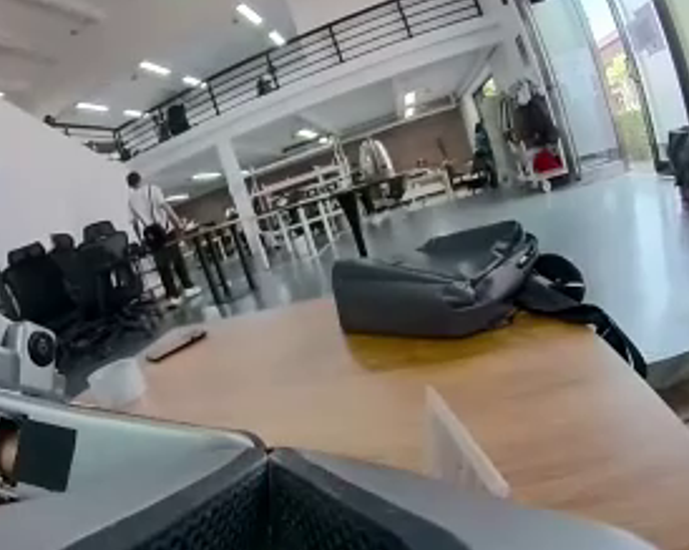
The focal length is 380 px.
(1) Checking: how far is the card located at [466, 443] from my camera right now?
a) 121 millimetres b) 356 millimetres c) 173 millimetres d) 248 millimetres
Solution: c)
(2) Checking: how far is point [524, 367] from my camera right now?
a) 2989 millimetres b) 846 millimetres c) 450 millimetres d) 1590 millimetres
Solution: c)
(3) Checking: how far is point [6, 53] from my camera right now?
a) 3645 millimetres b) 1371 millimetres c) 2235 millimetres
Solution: a)
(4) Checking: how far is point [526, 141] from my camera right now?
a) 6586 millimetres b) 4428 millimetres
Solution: b)
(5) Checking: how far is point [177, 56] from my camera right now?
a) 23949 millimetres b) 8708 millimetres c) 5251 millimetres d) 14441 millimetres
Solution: c)
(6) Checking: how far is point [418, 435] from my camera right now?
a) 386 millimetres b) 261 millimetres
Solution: a)
